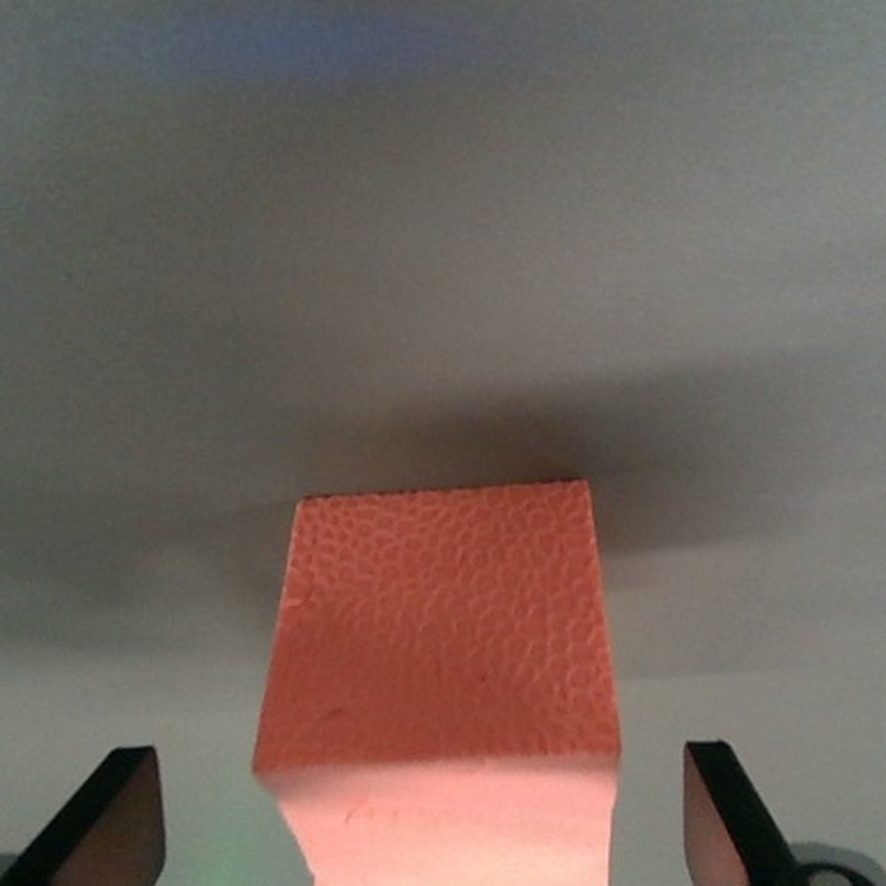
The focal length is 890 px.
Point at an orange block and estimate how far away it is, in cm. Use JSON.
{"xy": [439, 749], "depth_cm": 14.7}
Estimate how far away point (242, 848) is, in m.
0.308
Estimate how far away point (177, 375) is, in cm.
16.6
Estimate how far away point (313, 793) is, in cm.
15.1
